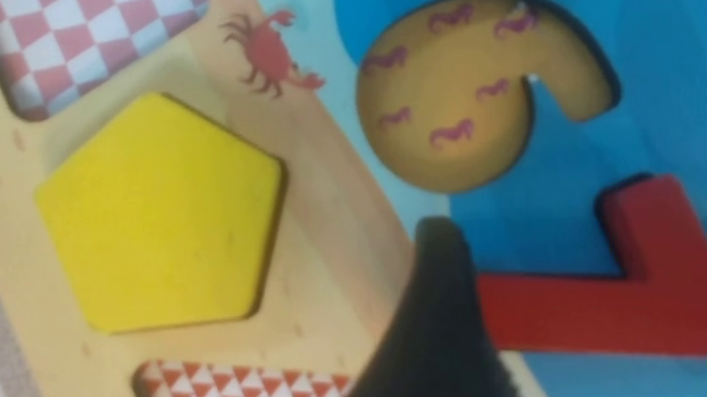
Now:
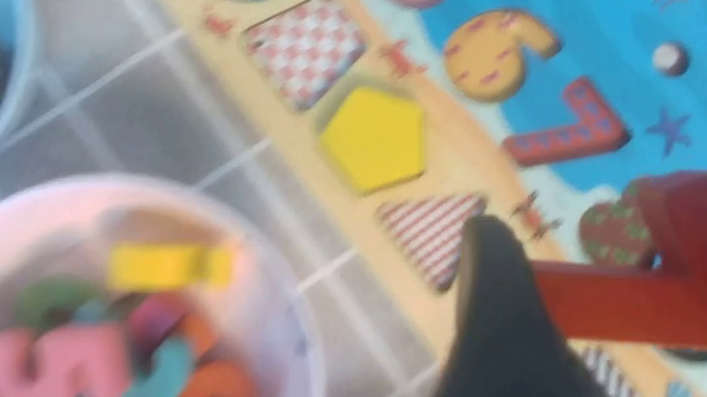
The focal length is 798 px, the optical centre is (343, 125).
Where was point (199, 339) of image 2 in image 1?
out of view
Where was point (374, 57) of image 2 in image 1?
[216, 35]
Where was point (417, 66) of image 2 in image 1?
[304, 75]
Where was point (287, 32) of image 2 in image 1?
out of view
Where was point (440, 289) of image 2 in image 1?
out of view
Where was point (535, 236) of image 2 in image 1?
out of view
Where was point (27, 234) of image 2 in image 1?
out of view
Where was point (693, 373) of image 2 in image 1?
out of view
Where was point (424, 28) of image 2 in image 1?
out of view
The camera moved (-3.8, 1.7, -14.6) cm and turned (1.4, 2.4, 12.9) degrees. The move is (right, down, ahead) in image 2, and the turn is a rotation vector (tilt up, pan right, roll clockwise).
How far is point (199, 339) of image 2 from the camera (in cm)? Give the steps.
In image 1: out of view, so can't triangulate
Depth by eye: about 25.9 cm
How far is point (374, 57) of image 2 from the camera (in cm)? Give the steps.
In image 1: (216, 35)
Lens distortion: small
Corrected for the turn = (216, 35) rotated by (-1.4, -2.4, -12.9) degrees = (167, 88)
Shift in x = 167 - 374 = -207 px
Pixels from centre = 167 - 343 = -176 px
Depth = (focal length * move right - pixels from centre * move ahead) / shift = (798 * (-3.8) - (-176) * (-14.6)) / (-207) = (-3032.4 - 2569.6) / (-207) = -5602 / (-207) = 27.1 cm
